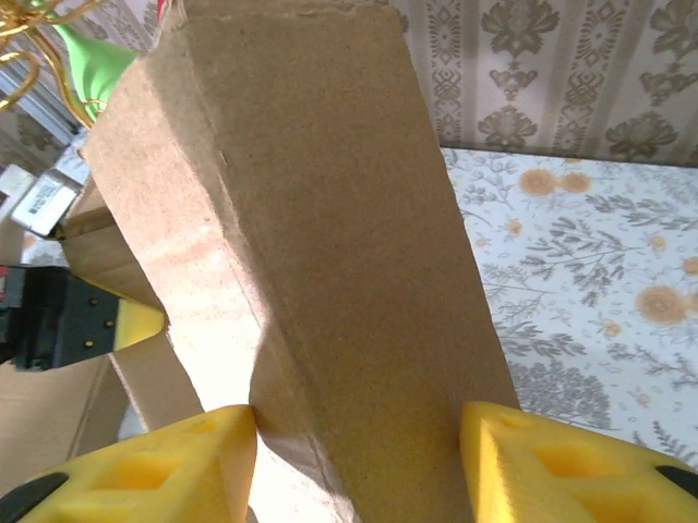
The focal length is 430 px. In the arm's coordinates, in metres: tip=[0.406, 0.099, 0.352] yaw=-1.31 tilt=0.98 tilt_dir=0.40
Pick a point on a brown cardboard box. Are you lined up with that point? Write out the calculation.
Brown cardboard box: at (291, 228)
Where the gripper would land if lowered vertically: (357, 423)
Error right in the picture ≈ -0.003 m
Error up in the picture ≈ 0.026 m
Picture right, in the arm's axes = (cos(yaw), sin(yaw)) = (cos(-1.31), sin(-1.31)) = (0.258, -0.966)
Picture up, in the arm's axes = (-sin(yaw), cos(yaw)) = (0.966, 0.258)
Move = error right × picture right + error up × picture up = -0.003 × (0.258, -0.966) + 0.026 × (0.966, 0.258) = (0.024, 0.010) m
Goal = tip + move = (0.406, 0.099) + (0.024, 0.010) = (0.430, 0.109) m
Distance to move = √(0.024² + 0.010²) = 0.026 m
Lined up (within 0.02 m)? 0.026 ≥ 0.02, so no
